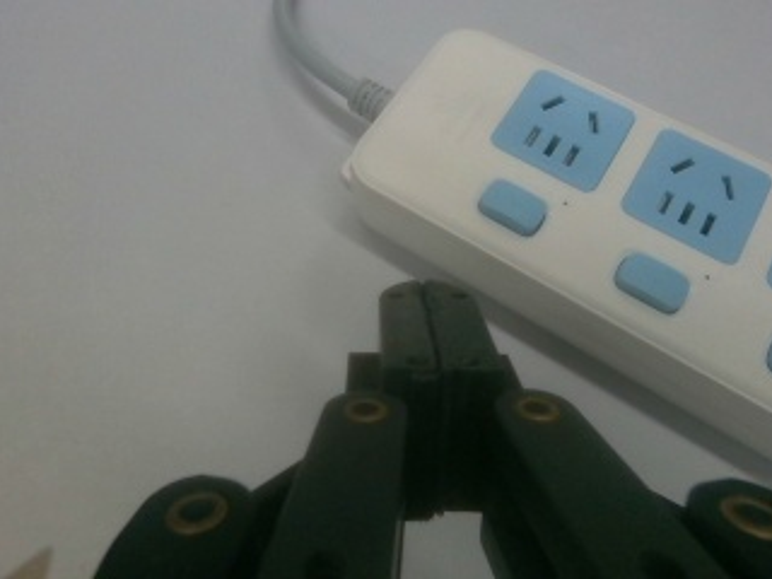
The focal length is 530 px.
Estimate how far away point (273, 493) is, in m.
0.064
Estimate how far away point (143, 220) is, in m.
0.183
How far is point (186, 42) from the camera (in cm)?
21.1
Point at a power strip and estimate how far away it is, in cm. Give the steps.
Location: (686, 259)
Edges: (594, 356), (716, 141)
Apparent size = sqrt((716 - 594)^2 + (356 - 141)^2) = 247 px
Physical size ≈ 7.3 cm
Distance = focal length * physical size / apparent size = 530 * 7.3 / 247 = 15.7 cm
